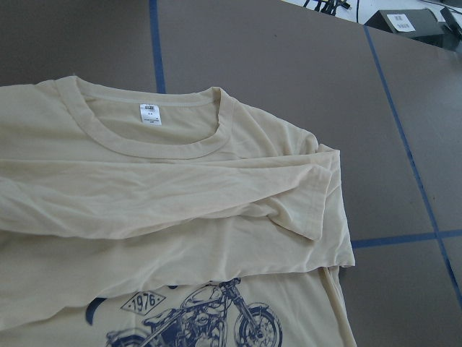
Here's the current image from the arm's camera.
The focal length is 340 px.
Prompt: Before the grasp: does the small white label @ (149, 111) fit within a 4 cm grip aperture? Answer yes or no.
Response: yes

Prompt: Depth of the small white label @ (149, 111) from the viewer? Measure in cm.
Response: 36.5 cm

